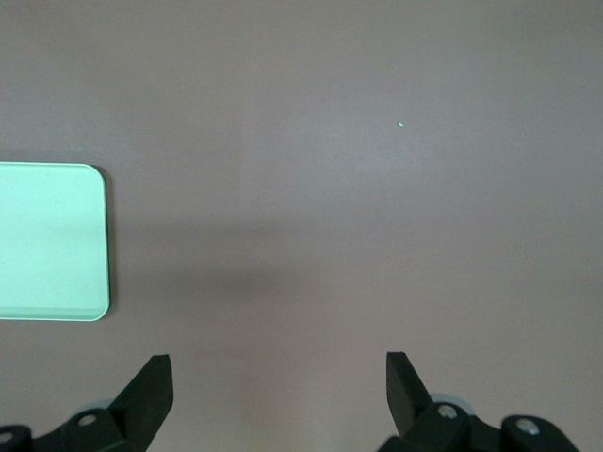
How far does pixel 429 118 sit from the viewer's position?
58.0 centimetres

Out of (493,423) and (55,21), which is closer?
(55,21)

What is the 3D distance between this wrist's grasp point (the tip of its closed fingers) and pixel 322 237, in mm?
448

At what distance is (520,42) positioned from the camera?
0.564 m

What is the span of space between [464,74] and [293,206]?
1.123 feet

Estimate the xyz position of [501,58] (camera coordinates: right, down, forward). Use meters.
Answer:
(0.311, -0.265, 0.567)

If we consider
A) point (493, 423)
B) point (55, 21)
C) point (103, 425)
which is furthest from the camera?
point (493, 423)

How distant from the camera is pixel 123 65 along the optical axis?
1.874 ft

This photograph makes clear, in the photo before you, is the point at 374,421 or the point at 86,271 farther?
the point at 374,421

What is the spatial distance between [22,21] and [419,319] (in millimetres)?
800

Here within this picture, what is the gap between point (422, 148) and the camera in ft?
1.924

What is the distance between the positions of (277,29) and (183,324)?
0.509m

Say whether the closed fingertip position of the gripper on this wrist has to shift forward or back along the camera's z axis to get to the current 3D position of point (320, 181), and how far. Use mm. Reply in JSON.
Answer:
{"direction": "forward", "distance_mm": 431}

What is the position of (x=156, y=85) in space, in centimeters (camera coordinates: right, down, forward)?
(-23.3, -22.6, 57.5)

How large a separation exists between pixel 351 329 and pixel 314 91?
0.400 m

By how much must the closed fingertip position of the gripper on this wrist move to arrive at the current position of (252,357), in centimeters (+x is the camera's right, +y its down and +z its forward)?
(-7.8, 16.8, 47.4)

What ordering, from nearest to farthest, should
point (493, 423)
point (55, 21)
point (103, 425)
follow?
1. point (103, 425)
2. point (55, 21)
3. point (493, 423)

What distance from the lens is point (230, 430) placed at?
0.658 metres

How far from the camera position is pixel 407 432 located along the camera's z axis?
9.7cm

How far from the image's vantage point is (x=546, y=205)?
0.598 m

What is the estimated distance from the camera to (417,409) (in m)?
0.112

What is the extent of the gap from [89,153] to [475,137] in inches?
24.62

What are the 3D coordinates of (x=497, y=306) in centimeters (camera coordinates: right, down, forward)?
(33.2, 13.6, 62.2)

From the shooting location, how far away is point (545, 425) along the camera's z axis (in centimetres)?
9.6

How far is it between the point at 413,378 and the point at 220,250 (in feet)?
1.699

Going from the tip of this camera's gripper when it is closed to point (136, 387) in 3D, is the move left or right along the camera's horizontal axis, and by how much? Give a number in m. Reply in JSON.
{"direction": "left", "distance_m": 0.045}

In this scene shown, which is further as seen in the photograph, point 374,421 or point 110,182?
point 374,421
